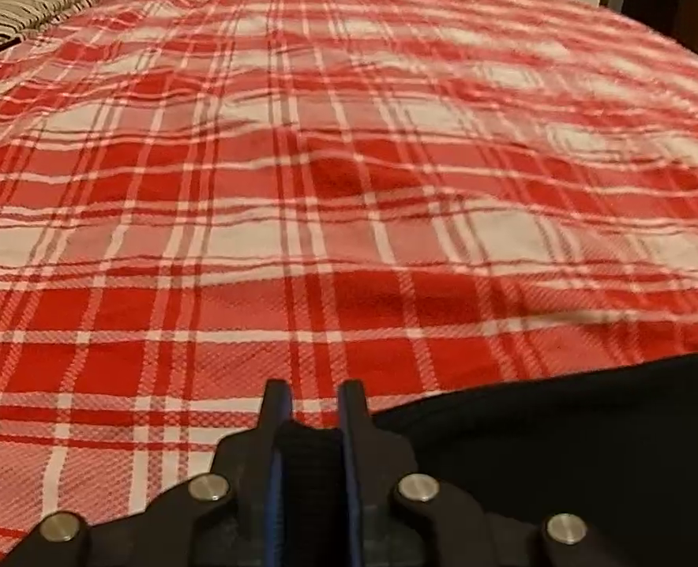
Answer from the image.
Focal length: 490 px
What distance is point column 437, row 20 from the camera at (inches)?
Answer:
Depth: 28.9 in.
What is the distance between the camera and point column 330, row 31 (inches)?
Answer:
About 24.2 in.
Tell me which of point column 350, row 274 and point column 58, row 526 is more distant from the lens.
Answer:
The more distant is point column 350, row 274.
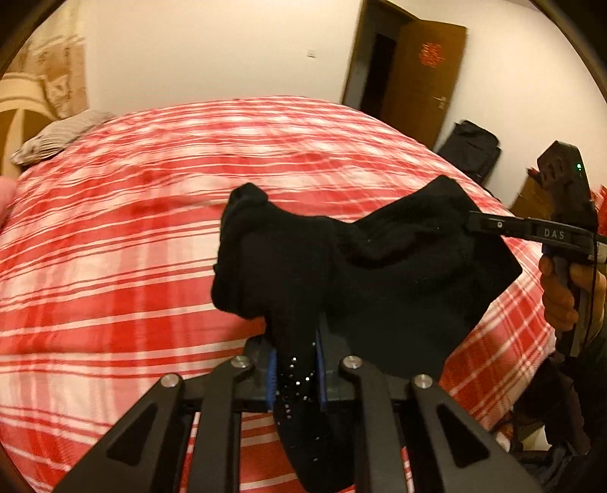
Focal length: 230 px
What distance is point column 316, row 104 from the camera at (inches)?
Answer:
Depth: 44.6 in.
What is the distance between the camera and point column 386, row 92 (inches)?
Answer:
About 93.0 in.
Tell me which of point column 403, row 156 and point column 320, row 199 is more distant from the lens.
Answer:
The more distant is point column 403, row 156.
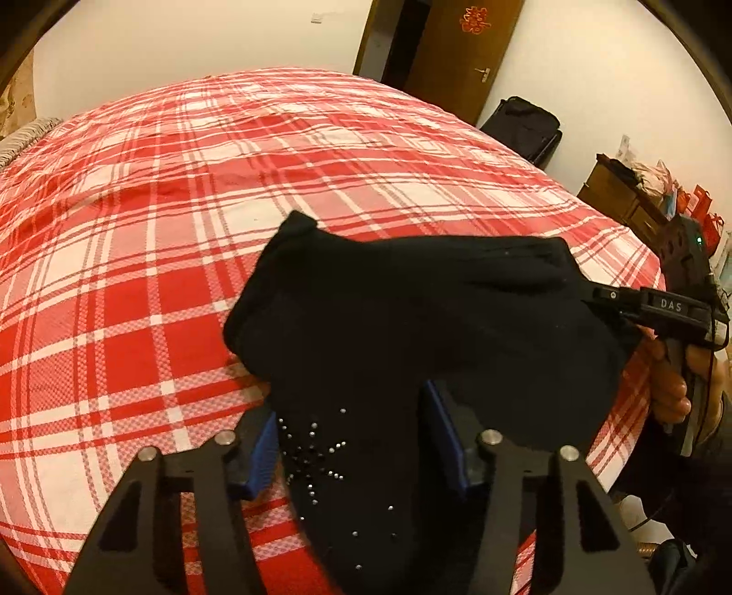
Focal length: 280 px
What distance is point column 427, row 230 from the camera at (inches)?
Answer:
Depth: 8.8 in.
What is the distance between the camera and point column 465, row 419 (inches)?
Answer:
About 3.2 in.
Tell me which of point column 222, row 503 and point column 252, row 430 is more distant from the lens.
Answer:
The more distant is point column 252, row 430.
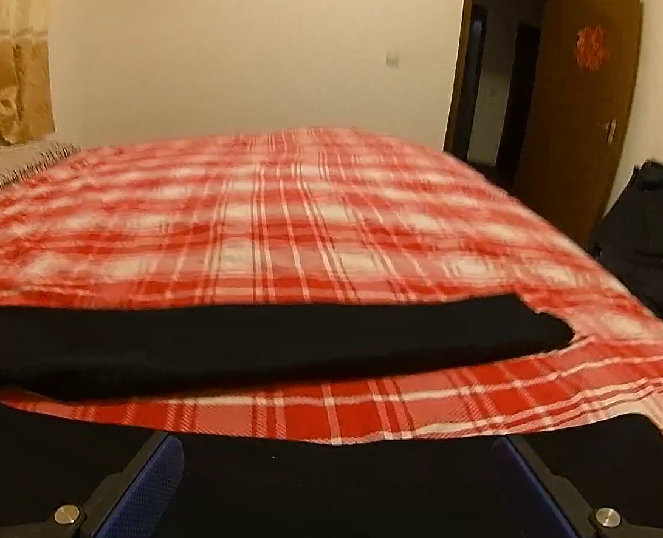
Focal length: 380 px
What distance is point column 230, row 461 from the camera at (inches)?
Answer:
Depth: 8.5 in.
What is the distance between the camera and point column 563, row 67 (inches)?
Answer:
About 81.2 in.
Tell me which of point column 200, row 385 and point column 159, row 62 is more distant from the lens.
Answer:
The more distant is point column 159, row 62.
